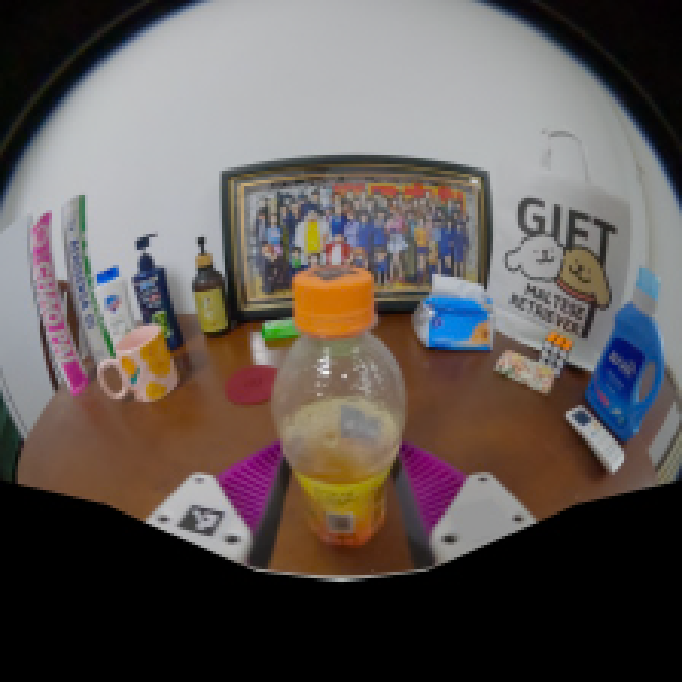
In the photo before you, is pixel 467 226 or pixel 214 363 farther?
pixel 467 226

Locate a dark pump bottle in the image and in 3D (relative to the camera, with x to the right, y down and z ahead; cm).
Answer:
(153, 284), at (-36.2, -10.5, 40.6)

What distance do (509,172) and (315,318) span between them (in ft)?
1.73

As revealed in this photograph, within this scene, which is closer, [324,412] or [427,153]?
[324,412]

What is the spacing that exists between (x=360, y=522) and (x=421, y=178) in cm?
61.7

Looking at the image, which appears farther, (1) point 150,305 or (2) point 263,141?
(2) point 263,141

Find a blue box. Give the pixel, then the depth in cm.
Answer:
[458,324], 42.8 cm

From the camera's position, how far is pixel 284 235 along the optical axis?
0.53 meters

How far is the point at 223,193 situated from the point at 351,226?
0.961 feet

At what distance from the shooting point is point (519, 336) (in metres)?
0.45

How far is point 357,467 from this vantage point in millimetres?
97

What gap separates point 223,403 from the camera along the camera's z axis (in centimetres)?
34.2

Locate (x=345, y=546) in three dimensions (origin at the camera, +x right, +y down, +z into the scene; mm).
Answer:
(2, 170, 169)

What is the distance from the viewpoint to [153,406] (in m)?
0.33

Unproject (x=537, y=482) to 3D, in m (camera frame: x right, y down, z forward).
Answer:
(0.207, 0.152, 0.190)

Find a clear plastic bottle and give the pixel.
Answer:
[339, 412]

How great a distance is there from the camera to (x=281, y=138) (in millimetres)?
479

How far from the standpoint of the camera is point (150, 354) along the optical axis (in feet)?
1.04

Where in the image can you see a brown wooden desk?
(123, 442)

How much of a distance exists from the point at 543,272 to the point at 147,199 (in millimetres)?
954

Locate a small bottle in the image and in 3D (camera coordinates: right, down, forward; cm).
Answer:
[211, 296], at (-25.9, -8.4, 47.7)

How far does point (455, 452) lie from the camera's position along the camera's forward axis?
255 mm

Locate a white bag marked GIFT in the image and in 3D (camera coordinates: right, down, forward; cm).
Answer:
(564, 275), at (39.3, -11.3, 33.2)
